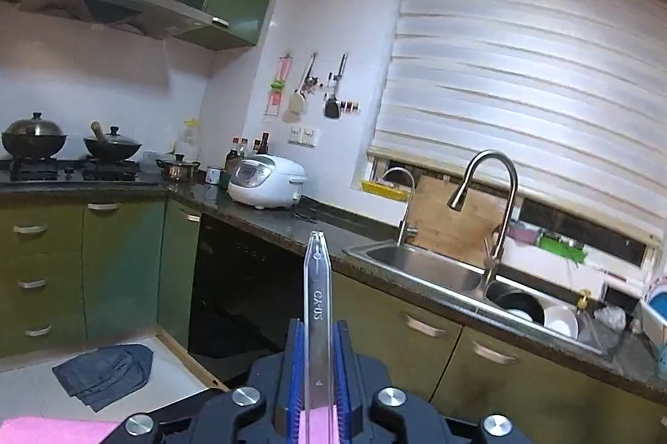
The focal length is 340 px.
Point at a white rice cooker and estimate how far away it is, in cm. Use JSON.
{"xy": [266, 180], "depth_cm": 130.1}
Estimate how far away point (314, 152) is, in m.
1.627
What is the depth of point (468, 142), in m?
1.271
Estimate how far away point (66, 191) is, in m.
1.025
